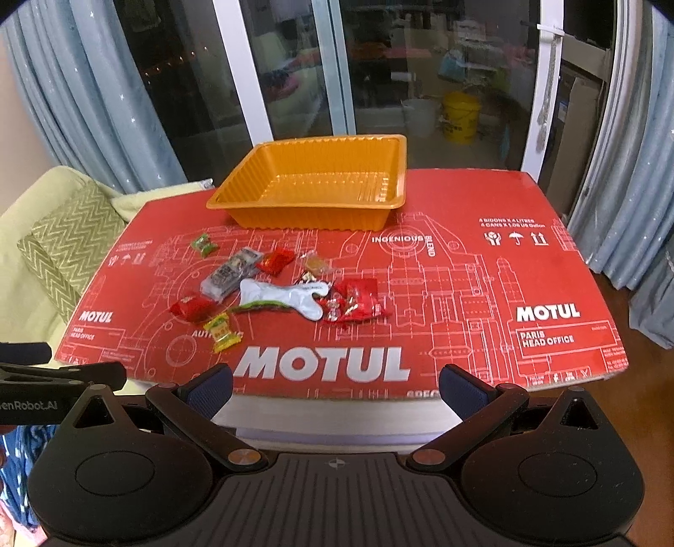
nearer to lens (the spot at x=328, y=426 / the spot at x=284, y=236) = spot at x=328, y=426
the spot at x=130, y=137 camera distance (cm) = 88.7
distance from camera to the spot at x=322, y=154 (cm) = 51.7
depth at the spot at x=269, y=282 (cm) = 38.8
